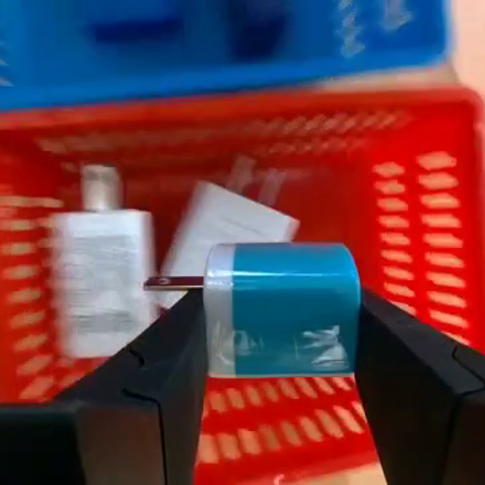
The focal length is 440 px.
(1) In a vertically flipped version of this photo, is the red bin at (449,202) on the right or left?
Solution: Right.
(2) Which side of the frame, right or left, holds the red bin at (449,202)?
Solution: Right.
